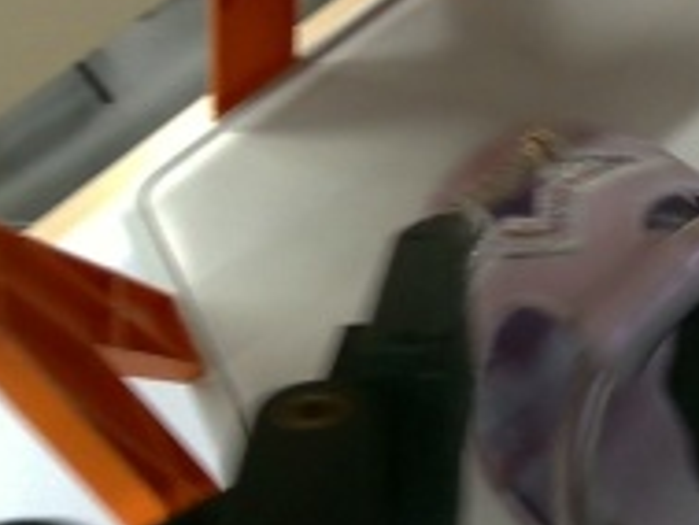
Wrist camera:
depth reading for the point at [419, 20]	11.9 in
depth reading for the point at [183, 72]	84.8 in
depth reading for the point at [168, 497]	5.6 in
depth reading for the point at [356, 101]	11.2 in
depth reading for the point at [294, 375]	8.4 in
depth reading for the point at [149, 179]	12.5 in
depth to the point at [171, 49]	88.9 in
